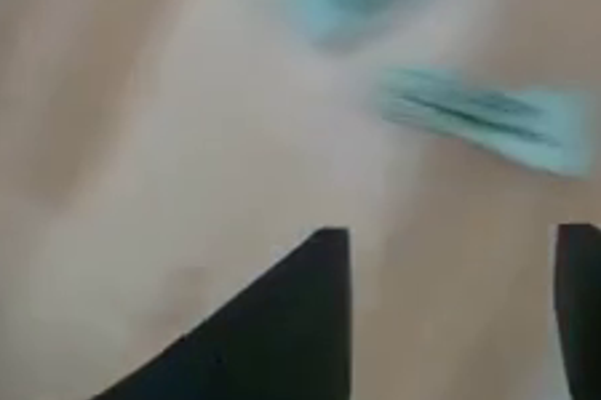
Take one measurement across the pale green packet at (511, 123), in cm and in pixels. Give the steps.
True size ≈ 6.5 cm
Endpoints: (378, 103), (595, 137)
Apparent size = √((595 - 378)² + (137 - 103)²) = 220 px
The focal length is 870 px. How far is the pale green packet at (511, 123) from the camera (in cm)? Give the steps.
Distance = focal length · true size / apparent size = 870 · 6.5 / 220 = 25.7 cm
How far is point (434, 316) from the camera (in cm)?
25.9
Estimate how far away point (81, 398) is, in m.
0.282
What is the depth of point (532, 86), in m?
0.256
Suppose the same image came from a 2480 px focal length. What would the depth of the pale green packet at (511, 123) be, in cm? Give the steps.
Distance = focal length · true size / apparent size = 2480 · 6.5 / 220 = 73.3 cm
